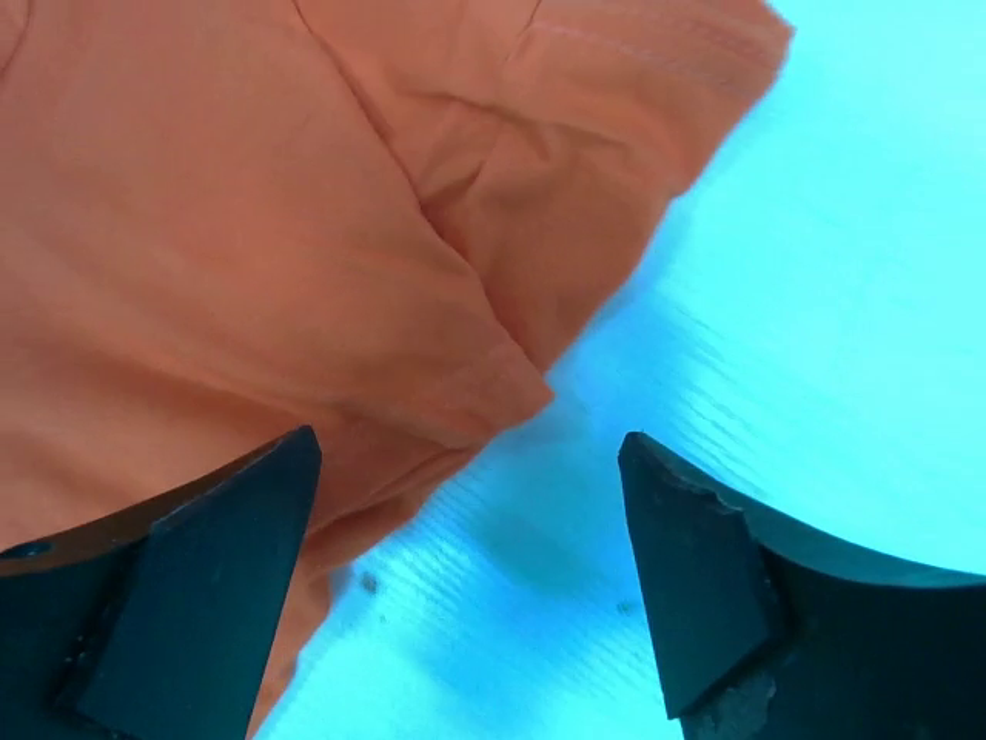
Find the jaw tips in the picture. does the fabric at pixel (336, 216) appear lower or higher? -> Higher.
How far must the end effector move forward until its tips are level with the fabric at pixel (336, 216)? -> Approximately 0.057 m.
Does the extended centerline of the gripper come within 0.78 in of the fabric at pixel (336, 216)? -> No.
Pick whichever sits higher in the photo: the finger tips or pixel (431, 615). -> The finger tips.
